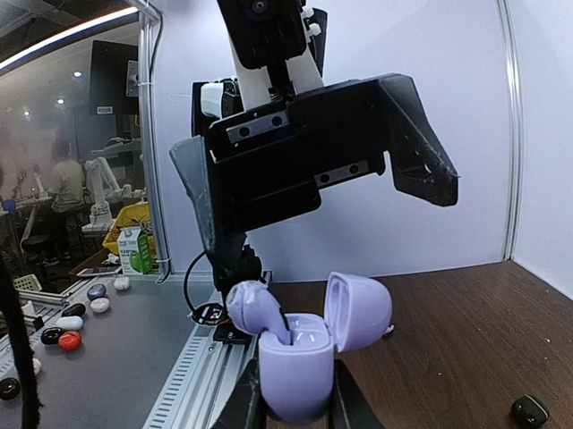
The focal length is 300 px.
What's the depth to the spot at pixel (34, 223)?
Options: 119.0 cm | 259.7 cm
259.7 cm
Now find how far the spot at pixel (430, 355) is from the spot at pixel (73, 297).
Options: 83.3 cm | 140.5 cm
83.3 cm
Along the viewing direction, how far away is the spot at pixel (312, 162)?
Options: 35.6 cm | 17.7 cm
17.7 cm
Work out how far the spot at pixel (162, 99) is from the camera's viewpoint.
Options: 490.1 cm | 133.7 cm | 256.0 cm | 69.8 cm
69.8 cm
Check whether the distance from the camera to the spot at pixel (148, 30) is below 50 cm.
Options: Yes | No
No
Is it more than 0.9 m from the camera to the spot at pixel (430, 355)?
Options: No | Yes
No
